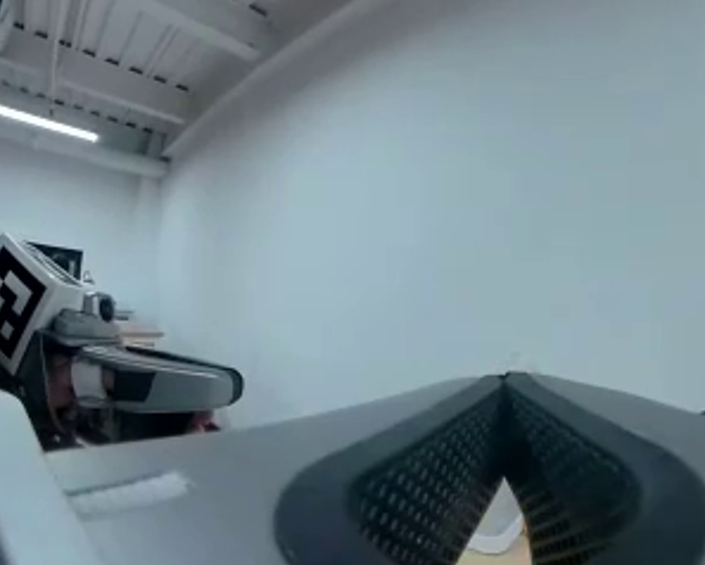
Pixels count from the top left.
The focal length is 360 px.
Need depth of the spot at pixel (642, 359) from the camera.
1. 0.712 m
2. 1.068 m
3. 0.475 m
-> 1. 0.712 m
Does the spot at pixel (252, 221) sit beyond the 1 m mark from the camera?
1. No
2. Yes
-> 2. Yes
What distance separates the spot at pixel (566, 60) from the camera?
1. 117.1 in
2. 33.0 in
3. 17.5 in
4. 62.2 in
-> 2. 33.0 in
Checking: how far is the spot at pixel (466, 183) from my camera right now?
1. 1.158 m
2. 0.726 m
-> 1. 1.158 m
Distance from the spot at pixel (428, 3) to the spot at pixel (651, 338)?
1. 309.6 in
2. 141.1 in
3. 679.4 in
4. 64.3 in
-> 4. 64.3 in
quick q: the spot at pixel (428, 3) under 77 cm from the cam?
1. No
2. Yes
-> 1. No
